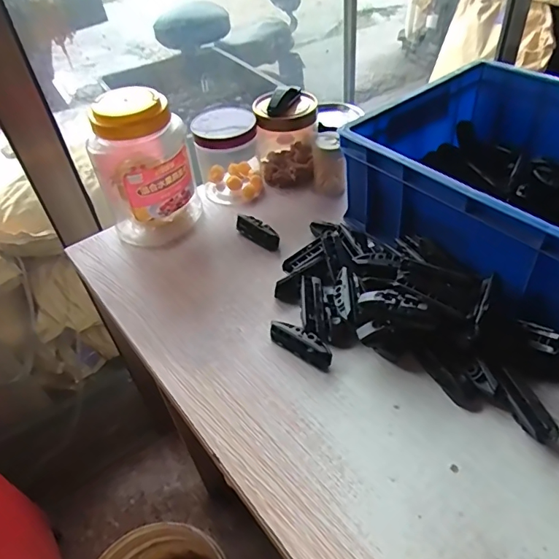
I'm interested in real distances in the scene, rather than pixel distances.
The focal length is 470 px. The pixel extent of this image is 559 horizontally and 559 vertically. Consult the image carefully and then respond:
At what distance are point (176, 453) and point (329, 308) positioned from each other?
85.7 cm

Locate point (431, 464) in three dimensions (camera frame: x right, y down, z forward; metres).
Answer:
(0.120, 0.146, 0.369)

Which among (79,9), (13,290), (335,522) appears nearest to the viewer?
(335,522)

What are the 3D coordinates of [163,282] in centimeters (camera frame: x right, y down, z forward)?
(-13.6, 0.3, 54.9)

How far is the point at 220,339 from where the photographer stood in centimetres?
48.4

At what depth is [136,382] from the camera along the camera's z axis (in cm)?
118.5

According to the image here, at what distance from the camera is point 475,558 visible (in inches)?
12.68

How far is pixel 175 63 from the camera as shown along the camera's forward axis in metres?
1.443

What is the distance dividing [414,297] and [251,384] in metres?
0.170

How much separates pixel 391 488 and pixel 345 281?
0.199m

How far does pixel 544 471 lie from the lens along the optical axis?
1.178 ft

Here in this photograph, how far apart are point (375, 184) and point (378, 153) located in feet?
0.152

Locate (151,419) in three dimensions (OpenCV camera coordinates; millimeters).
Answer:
(-328, 358, 1195)

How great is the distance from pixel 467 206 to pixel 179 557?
888mm

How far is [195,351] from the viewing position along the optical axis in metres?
0.473

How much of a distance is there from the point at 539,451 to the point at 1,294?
3.493 feet

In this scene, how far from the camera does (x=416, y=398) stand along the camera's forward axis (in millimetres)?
414

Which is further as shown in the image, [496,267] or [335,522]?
[496,267]

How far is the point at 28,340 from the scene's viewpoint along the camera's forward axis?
113.6 centimetres

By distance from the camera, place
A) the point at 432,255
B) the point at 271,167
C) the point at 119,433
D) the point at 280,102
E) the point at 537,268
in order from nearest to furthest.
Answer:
the point at 537,268 < the point at 432,255 < the point at 280,102 < the point at 271,167 < the point at 119,433

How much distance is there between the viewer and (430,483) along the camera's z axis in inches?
14.14

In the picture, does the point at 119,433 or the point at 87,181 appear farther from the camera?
the point at 119,433

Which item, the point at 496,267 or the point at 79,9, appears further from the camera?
the point at 79,9
